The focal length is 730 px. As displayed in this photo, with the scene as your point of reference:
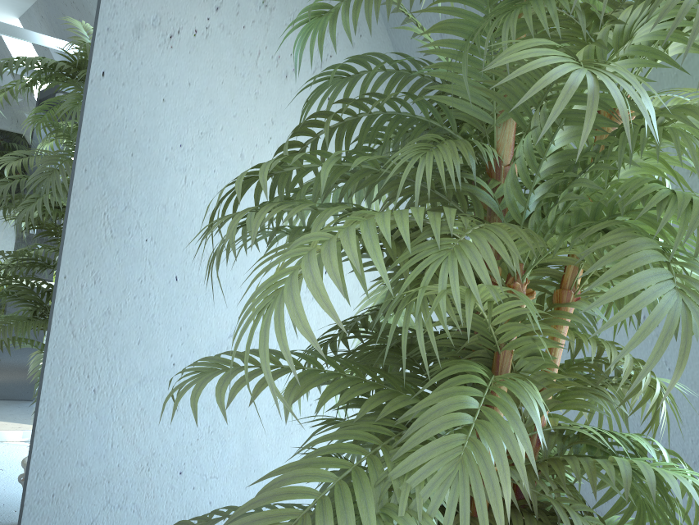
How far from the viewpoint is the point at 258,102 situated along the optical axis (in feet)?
6.47

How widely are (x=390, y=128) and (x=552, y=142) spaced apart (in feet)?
0.99

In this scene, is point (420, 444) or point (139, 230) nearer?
point (420, 444)

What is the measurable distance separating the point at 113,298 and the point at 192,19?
729mm

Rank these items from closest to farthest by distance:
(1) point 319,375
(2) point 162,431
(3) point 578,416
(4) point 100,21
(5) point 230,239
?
(1) point 319,375
(5) point 230,239
(3) point 578,416
(4) point 100,21
(2) point 162,431

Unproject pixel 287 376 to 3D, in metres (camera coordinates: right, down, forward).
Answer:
(-0.18, 0.33, 2.09)

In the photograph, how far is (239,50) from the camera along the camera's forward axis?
1928mm

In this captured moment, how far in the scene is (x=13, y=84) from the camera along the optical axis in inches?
64.6

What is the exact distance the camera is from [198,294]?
192 cm

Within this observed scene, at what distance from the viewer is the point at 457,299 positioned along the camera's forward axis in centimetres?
74

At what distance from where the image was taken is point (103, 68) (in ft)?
5.69

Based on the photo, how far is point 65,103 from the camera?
1.71 metres

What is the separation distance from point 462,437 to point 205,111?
4.40ft

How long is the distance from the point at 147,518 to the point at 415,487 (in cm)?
135

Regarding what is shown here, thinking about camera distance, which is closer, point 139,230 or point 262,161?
point 139,230

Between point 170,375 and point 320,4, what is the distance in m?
1.09

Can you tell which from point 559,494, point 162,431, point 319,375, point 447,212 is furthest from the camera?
point 162,431

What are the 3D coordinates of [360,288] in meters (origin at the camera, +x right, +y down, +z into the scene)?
(0.04, 0.08, 2.22)

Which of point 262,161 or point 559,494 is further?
point 262,161

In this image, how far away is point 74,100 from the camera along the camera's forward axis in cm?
172

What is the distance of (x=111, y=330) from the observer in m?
1.79

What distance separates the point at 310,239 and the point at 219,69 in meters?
1.29

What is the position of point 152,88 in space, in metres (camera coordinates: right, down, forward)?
(-0.49, -0.43, 1.80)
